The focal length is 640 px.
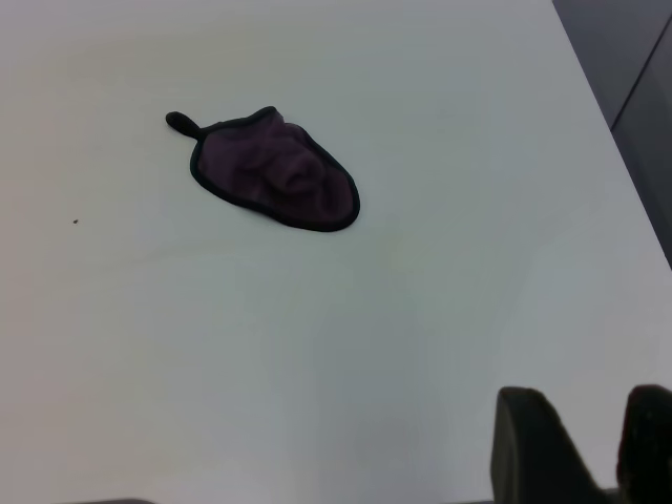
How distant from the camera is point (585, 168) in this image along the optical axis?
0.632 m

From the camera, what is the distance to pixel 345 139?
64.5cm

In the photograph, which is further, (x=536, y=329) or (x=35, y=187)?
(x=35, y=187)

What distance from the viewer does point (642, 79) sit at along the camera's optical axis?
80.9cm

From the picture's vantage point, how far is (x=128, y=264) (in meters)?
0.556

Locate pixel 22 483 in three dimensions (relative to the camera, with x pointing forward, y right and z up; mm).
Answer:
(455, -217, -160)

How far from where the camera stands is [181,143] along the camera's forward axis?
0.635 meters

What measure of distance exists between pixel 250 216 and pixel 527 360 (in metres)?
0.271

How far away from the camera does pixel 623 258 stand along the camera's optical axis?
574 millimetres

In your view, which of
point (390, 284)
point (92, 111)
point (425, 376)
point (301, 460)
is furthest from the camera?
point (92, 111)

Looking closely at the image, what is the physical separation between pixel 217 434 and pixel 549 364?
0.266 meters

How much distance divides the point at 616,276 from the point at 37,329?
491mm

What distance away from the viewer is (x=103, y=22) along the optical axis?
28.80 inches

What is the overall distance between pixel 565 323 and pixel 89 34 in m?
0.585

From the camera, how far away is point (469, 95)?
68.5cm

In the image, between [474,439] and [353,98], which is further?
[353,98]

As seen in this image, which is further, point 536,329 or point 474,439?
point 536,329

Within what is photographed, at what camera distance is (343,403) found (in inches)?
19.40

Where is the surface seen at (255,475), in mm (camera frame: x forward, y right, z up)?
(462, -54, -157)

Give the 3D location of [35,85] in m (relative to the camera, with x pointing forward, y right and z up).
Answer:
(0.673, -0.308, 0.180)

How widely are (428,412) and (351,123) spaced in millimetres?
311

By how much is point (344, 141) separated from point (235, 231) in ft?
0.499

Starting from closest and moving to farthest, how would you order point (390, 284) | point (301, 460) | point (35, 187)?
point (301, 460) < point (390, 284) < point (35, 187)
